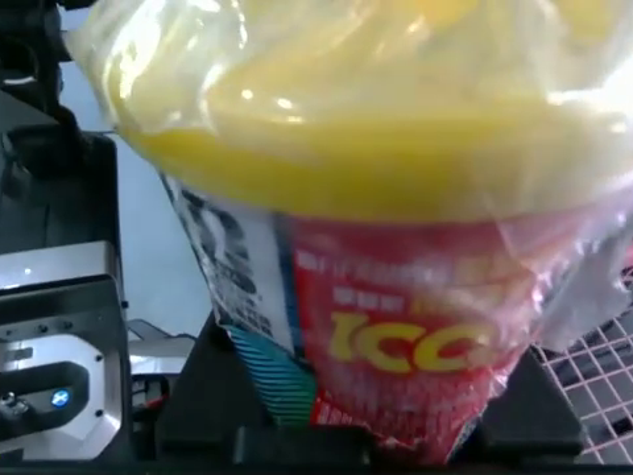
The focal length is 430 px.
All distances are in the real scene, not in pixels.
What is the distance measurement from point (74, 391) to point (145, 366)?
34.8cm

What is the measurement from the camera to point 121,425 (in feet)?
1.351

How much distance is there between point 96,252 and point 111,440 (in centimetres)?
20.7

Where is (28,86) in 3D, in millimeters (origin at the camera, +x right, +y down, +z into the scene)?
(-312, -164, 456)

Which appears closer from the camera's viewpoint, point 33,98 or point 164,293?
point 33,98

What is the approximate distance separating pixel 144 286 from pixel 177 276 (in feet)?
0.283

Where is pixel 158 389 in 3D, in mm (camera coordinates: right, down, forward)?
(-275, 266, 743)

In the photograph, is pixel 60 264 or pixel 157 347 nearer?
pixel 60 264

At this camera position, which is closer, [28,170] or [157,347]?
[28,170]

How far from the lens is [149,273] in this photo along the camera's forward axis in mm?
1102

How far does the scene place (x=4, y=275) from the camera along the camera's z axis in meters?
0.461

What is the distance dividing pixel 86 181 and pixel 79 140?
52 mm

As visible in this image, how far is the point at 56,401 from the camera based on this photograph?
42.4 centimetres

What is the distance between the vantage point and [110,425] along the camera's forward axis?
0.409 meters

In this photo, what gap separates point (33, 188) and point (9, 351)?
0.696ft

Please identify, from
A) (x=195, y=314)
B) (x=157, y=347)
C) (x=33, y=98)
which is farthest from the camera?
(x=195, y=314)

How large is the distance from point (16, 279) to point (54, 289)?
0.140 feet

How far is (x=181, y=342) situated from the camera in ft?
2.557

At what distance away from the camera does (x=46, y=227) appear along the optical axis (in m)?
0.506

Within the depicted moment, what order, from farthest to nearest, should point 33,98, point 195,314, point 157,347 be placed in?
1. point 195,314
2. point 157,347
3. point 33,98

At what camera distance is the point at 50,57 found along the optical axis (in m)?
0.449

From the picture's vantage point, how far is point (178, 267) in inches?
43.52

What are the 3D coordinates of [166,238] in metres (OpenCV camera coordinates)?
(-0.406, 0.002, 1.158)
